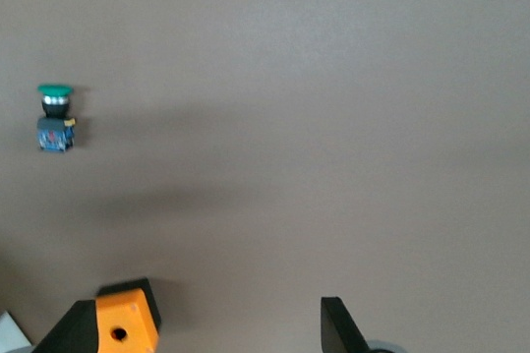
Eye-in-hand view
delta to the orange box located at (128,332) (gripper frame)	left by 121 millimeters / down by 186 millimeters / forward by 297 millimeters
